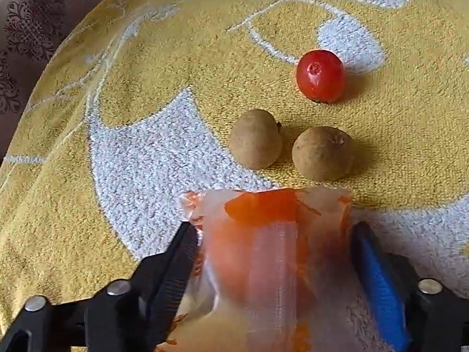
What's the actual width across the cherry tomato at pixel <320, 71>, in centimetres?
Just about 3 cm.

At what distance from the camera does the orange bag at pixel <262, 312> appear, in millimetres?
Roughly 76 mm.

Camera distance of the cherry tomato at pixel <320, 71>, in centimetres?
I'd estimate 15 cm.

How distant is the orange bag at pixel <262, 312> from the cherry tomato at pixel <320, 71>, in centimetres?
About 12 cm.

